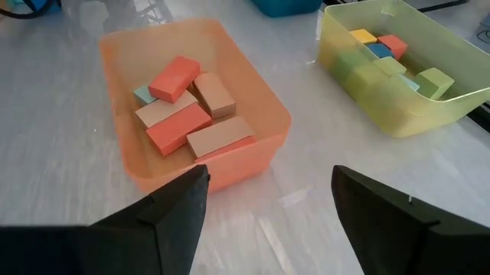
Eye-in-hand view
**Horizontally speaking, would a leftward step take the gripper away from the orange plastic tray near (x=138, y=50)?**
no

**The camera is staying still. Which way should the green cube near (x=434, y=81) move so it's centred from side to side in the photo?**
left

